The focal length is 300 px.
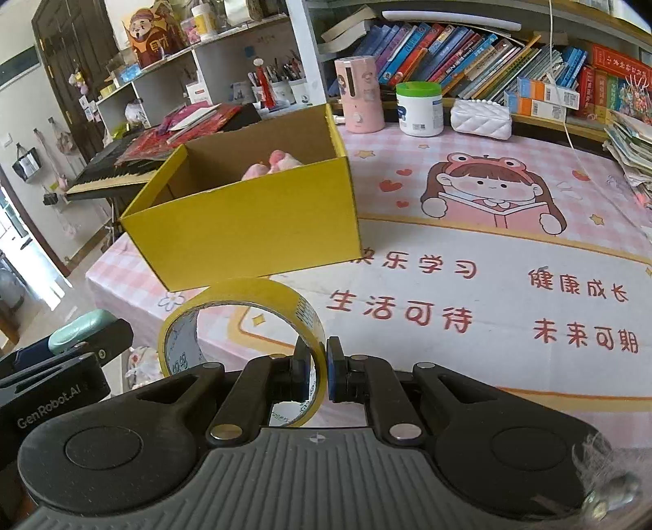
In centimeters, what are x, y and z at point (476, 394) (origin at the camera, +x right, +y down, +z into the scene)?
(4.3, 3.3, 6.8)

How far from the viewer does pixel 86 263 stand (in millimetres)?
2006

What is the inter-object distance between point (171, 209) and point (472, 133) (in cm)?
53.4

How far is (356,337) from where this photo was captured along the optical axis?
25.4 cm

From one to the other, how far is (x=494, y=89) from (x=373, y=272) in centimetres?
57.1

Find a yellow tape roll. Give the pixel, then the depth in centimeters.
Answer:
(245,294), 12.4 centimeters

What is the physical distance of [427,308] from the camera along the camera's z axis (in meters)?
0.259

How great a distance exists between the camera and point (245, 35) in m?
0.824

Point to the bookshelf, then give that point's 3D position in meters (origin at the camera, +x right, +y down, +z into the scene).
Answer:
[448,45], at (0.292, -0.497, 0.485)

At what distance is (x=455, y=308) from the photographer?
0.825ft

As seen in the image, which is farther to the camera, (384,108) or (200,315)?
(384,108)

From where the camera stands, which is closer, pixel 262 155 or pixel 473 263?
pixel 473 263

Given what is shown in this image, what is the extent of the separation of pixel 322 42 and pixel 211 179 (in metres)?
0.460

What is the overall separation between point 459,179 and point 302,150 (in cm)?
23.8

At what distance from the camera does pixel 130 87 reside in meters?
1.079

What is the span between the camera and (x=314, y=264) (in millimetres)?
321

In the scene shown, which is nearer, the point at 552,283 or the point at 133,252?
the point at 552,283

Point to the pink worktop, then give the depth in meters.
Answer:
(509, 164), 0.407 meters

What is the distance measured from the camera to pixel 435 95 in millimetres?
458

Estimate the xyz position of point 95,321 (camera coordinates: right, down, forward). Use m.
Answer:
(-0.130, 0.030, 0.145)
